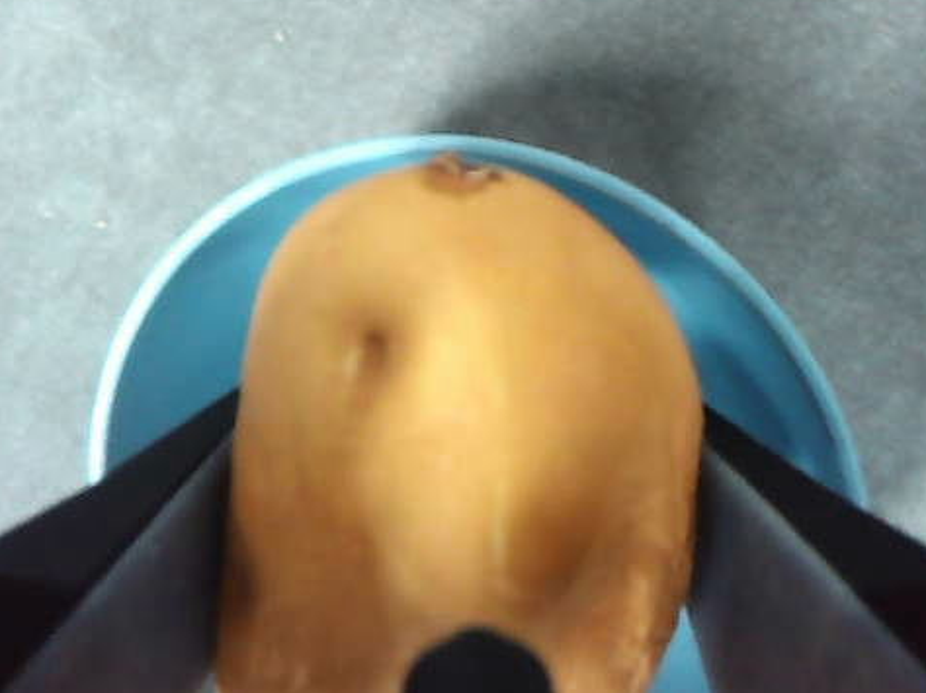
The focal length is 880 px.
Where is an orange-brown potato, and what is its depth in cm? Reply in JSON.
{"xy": [471, 416], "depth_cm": 7.9}
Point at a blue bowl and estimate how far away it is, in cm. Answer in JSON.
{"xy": [174, 352], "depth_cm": 15.1}
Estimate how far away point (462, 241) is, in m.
0.089
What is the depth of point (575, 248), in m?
0.093
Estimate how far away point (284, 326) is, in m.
0.092
